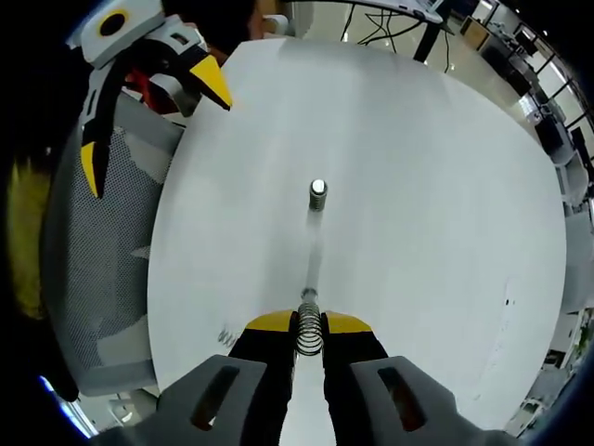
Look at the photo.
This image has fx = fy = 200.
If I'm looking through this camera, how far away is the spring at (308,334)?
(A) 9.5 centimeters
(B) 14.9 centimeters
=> (A)
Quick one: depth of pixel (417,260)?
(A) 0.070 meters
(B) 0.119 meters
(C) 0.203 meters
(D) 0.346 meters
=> (C)
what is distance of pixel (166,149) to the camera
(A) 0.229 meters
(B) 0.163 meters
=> (A)
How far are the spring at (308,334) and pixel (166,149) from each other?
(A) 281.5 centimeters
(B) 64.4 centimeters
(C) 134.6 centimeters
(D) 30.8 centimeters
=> (D)
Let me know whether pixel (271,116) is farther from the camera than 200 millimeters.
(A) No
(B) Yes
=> (B)
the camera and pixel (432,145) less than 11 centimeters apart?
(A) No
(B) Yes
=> (A)
